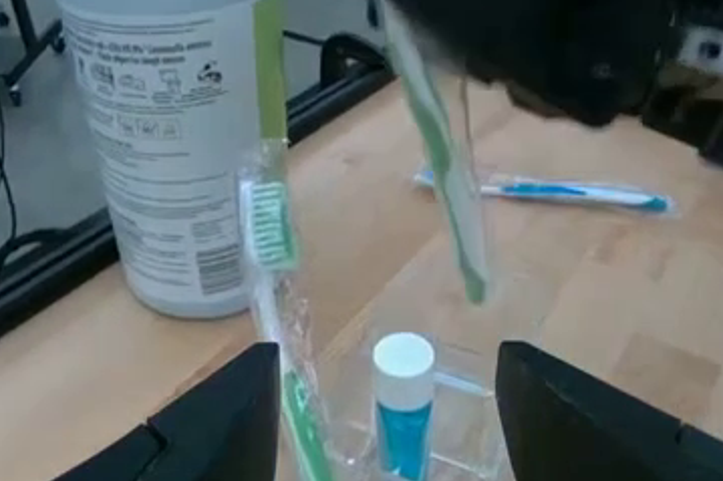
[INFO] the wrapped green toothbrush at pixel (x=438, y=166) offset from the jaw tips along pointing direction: 11 centimeters.
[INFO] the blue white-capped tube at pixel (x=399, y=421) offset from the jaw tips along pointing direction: 11 centimeters.
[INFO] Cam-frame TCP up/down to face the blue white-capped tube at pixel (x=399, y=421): Down.
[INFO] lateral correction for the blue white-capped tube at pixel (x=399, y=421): Right.
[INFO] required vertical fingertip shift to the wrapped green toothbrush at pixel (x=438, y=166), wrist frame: 1 centimeter up.
